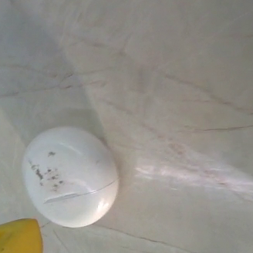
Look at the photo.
Question: Could you figure out which of the point at (55, 15) and the point at (165, 4) is farther away?
Answer: point at (55, 15)

Question: Could you figure out which of the point at (44, 224) and the white pebble-shaped case seen at (71, 176) is farther away?
Answer: point at (44, 224)

Question: Could you figure out which of the point at (187, 76) and the point at (117, 170) is farther away?
Answer: point at (117, 170)

Question: The white pebble-shaped case seen at (71, 176) to the point at (117, 170), how far in cm? Round it.
Answer: 2

Question: Range to the point at (130, 53) in cm? Round it.
Answer: 13

Question: the depth at the point at (156, 87) in cm? Round it.
Answer: 13

